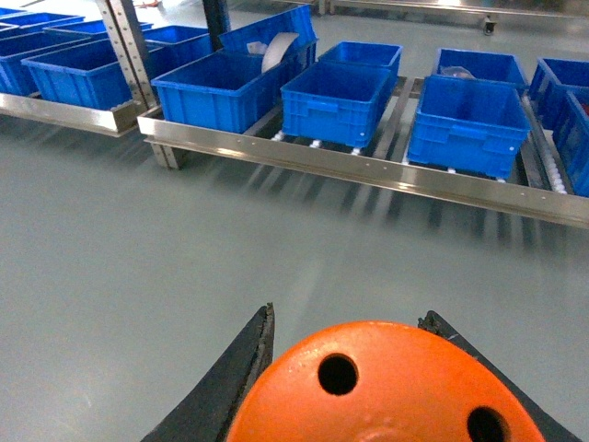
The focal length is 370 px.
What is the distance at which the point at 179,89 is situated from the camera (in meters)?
1.290

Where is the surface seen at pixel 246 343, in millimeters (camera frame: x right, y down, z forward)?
(-13, 26, 83)

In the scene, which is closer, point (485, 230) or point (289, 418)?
point (289, 418)

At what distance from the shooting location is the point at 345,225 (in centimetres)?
149.4

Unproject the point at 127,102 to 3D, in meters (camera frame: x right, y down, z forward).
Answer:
(-0.733, -0.530, 1.541)

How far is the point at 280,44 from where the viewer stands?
60.77 inches

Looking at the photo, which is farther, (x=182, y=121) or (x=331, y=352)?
(x=182, y=121)

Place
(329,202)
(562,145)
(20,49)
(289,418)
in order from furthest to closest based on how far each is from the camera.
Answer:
(20,49)
(329,202)
(562,145)
(289,418)

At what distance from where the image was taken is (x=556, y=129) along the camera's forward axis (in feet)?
4.483

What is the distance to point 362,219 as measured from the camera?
1516mm

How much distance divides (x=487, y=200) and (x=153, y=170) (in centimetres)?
146.4

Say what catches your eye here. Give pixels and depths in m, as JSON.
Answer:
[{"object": "orange cap", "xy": [386, 387], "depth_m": 0.064}]

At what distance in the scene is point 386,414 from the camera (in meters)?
0.063

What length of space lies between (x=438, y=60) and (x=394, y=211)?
703mm

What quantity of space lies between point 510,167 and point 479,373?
1.237 metres

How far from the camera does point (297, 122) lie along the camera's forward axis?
1319 mm

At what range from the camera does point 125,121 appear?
153.4 centimetres

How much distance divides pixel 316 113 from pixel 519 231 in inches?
36.36
